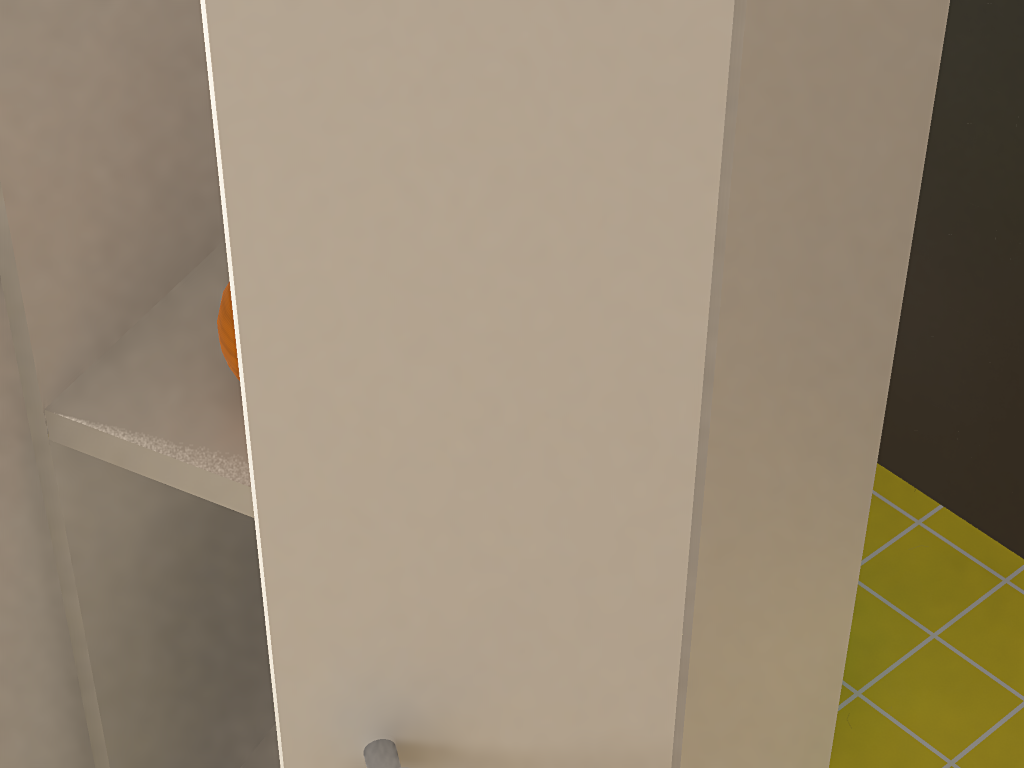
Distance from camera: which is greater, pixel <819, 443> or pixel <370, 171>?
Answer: The farther one is pixel <819, 443>.
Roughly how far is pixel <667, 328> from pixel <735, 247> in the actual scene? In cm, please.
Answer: Around 3.0 centimeters.
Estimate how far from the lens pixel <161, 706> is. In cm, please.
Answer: Roughly 88.2 centimeters from the viewpoint.
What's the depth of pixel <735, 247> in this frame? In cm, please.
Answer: About 55.2 centimeters.
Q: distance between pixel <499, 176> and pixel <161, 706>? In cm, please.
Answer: Best guess: 44.9 centimeters.
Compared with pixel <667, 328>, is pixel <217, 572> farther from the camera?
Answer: Yep
